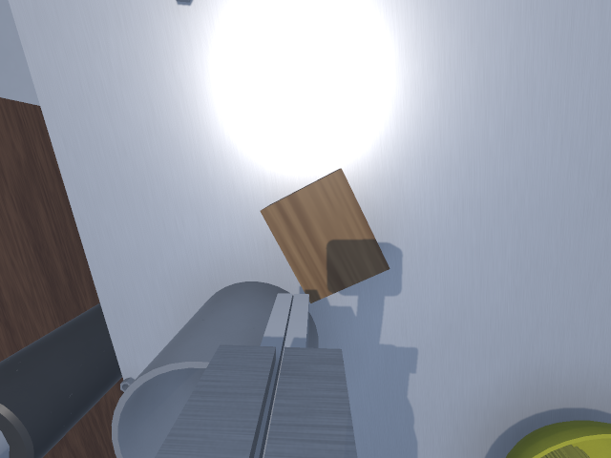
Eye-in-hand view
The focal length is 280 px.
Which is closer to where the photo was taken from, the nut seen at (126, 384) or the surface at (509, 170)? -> surface at (509, 170)
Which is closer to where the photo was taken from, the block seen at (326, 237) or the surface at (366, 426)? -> block seen at (326, 237)
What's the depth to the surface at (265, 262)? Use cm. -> 18.9
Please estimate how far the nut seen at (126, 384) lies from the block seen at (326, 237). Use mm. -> 202
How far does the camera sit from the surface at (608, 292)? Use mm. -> 175
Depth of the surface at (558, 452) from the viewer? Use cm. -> 19.2
